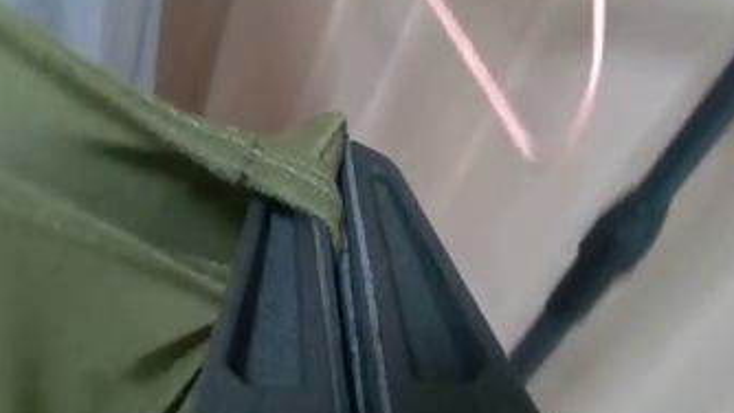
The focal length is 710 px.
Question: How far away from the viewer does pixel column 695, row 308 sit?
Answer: 709 mm

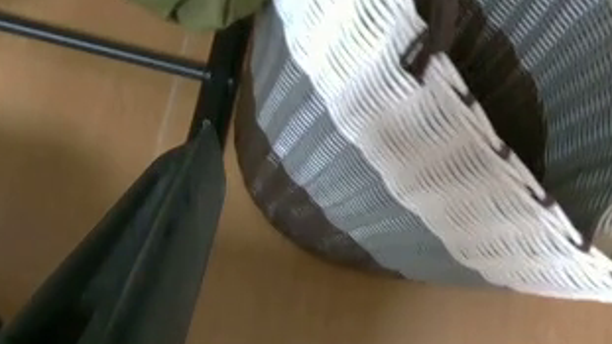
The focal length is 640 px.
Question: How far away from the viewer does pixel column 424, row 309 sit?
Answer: 696 mm

